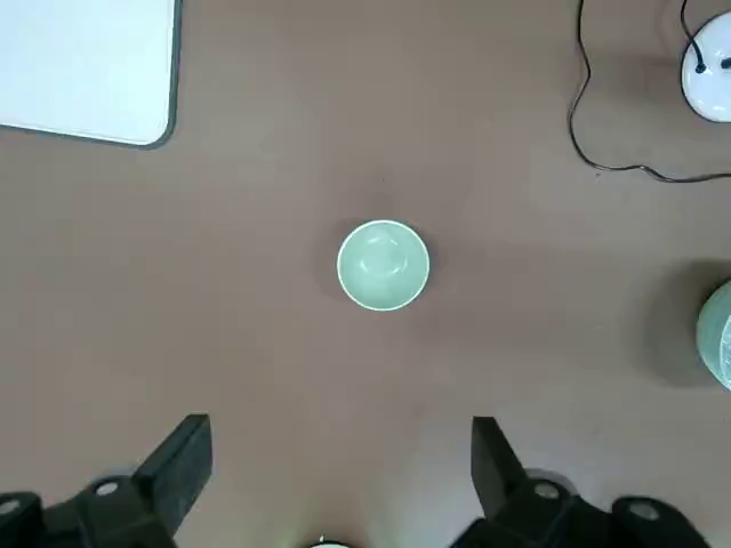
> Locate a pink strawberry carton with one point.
Not visible
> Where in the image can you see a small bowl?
(383,265)
